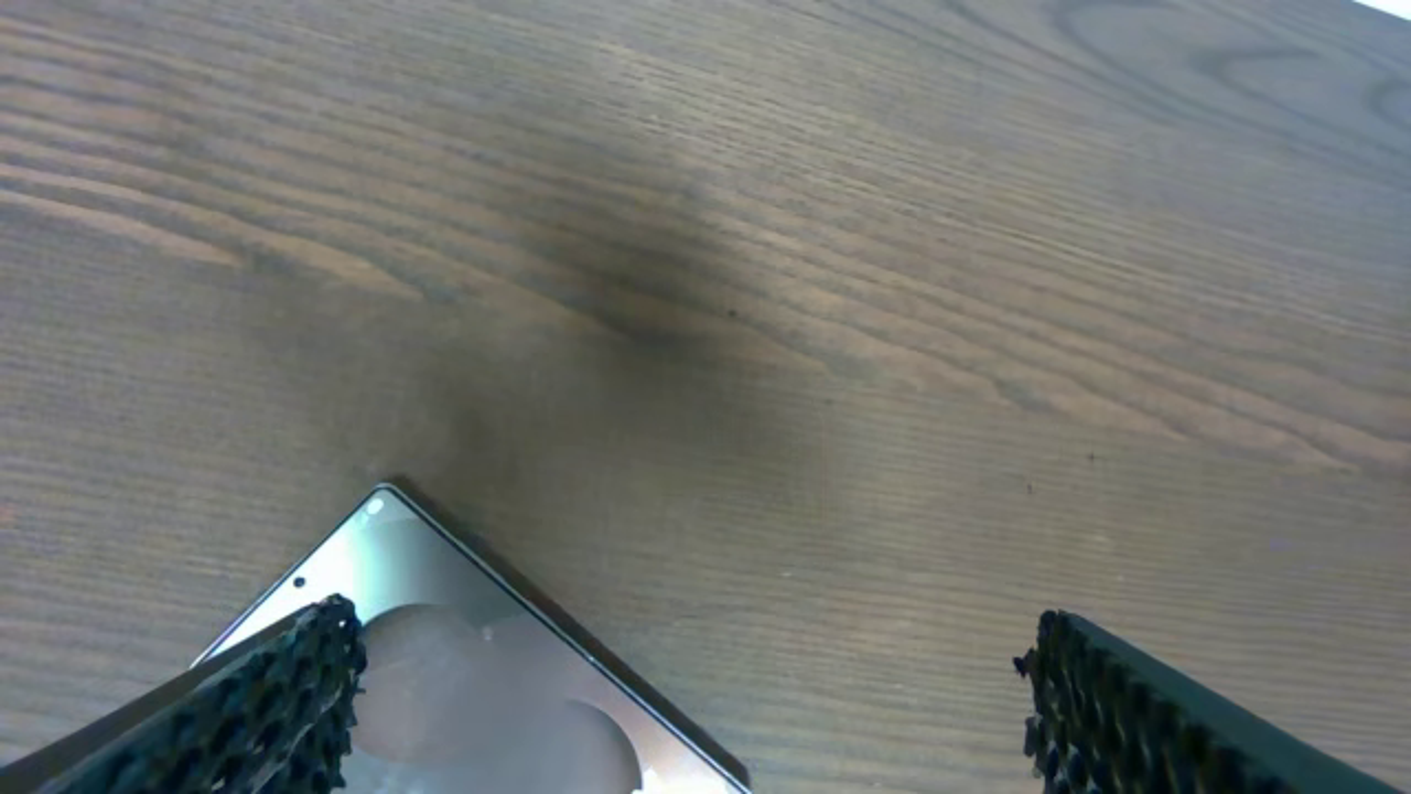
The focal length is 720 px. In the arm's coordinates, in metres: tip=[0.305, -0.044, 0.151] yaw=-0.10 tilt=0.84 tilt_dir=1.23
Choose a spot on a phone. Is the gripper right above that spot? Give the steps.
Phone: at (501, 709)
Where the gripper would land: (585, 656)
Offset right in the picture ≈ -0.024 m
Offset up in the picture ≈ -0.017 m
Picture right, in the arm's axes = (cos(yaw), sin(yaw)) = (cos(-0.10), sin(-0.10)) = (0.995, -0.100)
Picture up, in the arm's axes = (-sin(yaw), cos(yaw)) = (0.100, 0.995)
Move = offset right × picture right + offset up × picture up = -0.024 × (0.995, -0.100) + (-0.017) × (0.100, 0.995) = (-0.026, -0.015) m
New position = tip + move = (0.305, -0.044) + (-0.026, -0.015) = (0.279, -0.059) m
Length of the move = √((-0.026)² + (-0.015)²) = 0.030 m
Lined up (within 0.02 m)? 0.030 ≥ 0.02, so no
